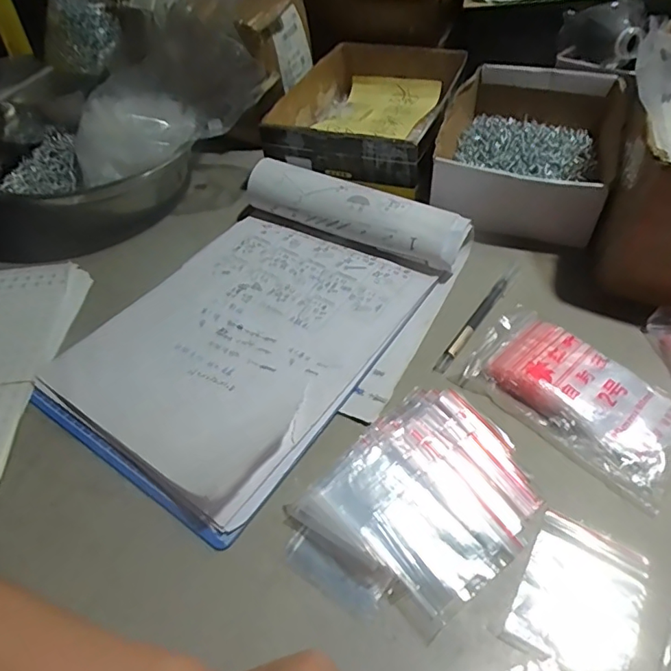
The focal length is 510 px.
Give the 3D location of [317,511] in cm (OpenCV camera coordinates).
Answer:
(-1.1, 10.9, 31.5)

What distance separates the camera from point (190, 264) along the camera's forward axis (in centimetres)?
49.9

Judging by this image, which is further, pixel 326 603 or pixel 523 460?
pixel 523 460

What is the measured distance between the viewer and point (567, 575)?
0.934 ft

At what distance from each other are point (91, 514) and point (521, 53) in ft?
2.222

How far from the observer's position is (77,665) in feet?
0.774

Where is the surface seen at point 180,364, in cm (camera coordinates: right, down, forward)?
(-12.3, 2.3, 40.3)

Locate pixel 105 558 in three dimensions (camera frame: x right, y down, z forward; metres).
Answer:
(-0.141, 0.136, 0.310)

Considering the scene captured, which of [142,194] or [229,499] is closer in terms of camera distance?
[229,499]

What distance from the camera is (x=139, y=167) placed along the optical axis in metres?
0.512

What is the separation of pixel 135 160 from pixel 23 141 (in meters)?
0.256

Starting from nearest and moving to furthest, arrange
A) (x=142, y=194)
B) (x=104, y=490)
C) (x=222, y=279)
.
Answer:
(x=104, y=490) < (x=222, y=279) < (x=142, y=194)

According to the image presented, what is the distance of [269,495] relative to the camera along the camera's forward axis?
0.328 metres

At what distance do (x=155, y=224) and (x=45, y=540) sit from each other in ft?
1.145

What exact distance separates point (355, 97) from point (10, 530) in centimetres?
62.4

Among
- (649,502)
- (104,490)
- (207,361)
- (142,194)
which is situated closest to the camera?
(649,502)

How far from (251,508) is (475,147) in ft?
1.544

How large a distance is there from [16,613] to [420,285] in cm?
35.1

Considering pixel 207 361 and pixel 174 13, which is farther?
pixel 174 13

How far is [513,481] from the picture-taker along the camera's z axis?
0.322 meters

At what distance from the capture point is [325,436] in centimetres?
35.7

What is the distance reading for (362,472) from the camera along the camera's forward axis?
32.4 cm

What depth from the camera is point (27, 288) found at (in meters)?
0.499
